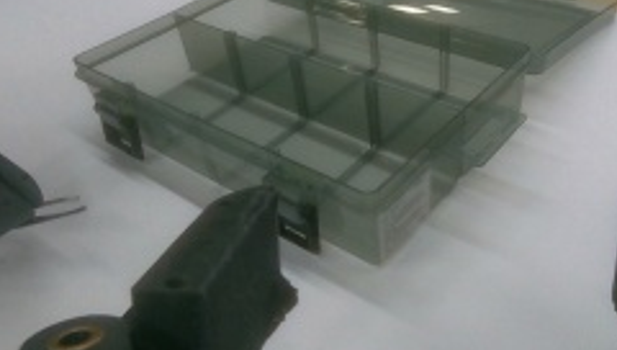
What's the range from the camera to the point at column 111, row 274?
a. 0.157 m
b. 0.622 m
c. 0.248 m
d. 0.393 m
c
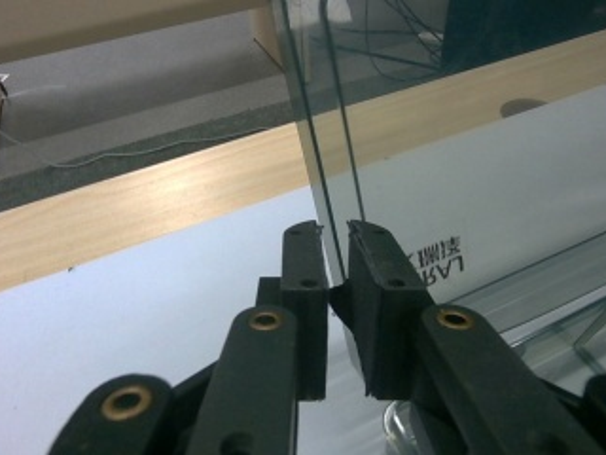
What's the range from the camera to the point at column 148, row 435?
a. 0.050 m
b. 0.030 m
a
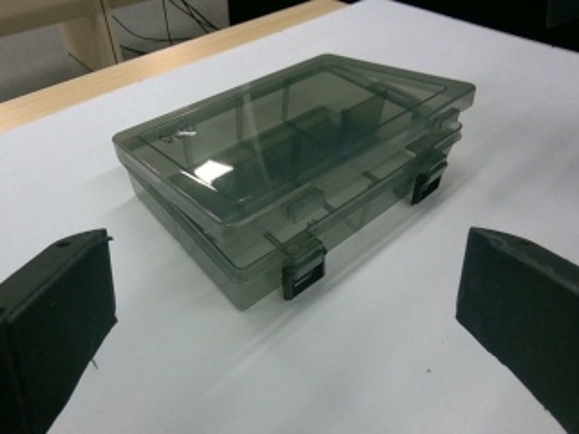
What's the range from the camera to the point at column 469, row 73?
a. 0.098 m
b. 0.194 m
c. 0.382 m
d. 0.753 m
c
